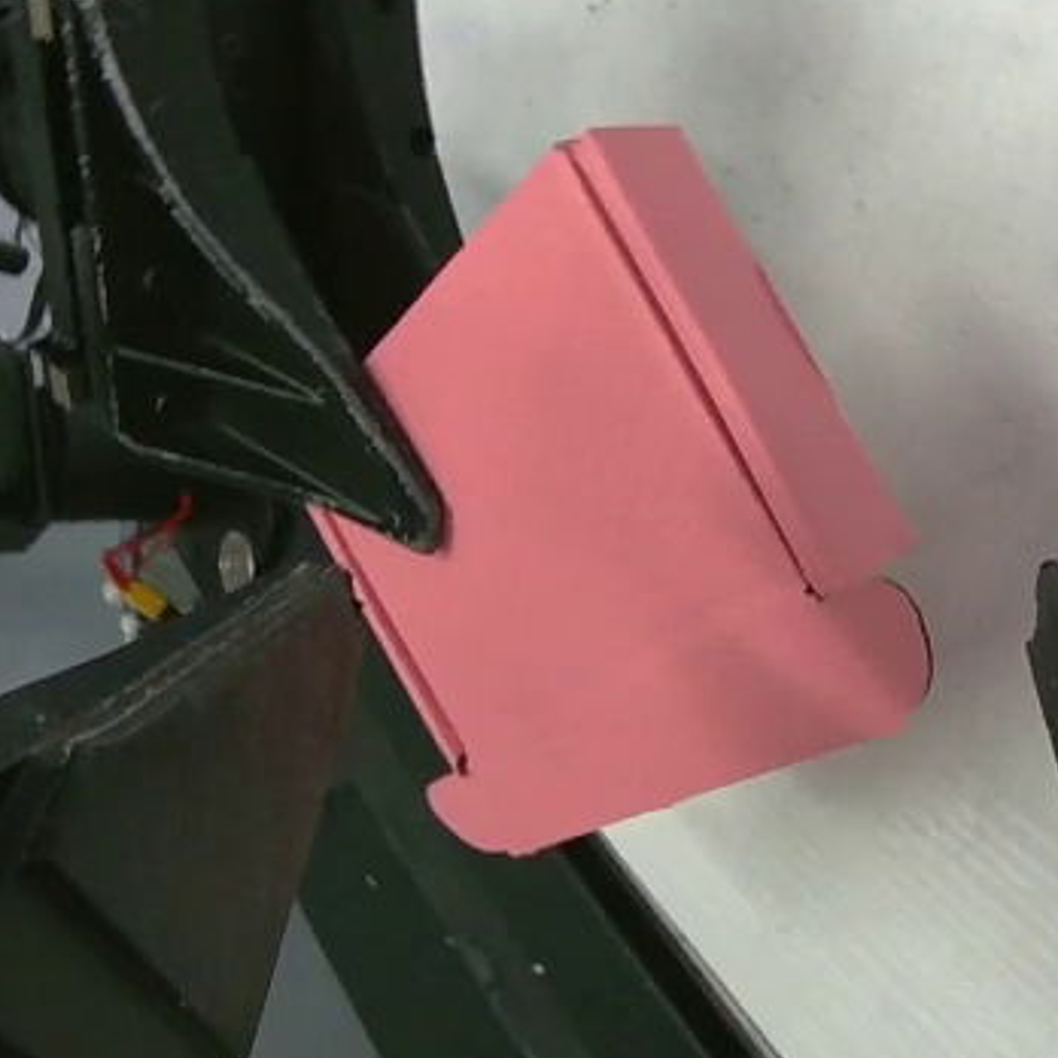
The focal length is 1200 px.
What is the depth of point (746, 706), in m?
0.190
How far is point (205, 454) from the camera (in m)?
0.253
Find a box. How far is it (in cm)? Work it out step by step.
Position in the image: (627, 506)
Endpoints: (490, 218), (717, 786)
Apparent size = sqrt((717 - 490)^2 + (786 - 218)^2) = 612 px
True size ≈ 10.1 cm
Distance = focal length * true size / apparent size = 1200 * 10.1 / 612 = 19.8 cm
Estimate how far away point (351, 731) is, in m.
0.450
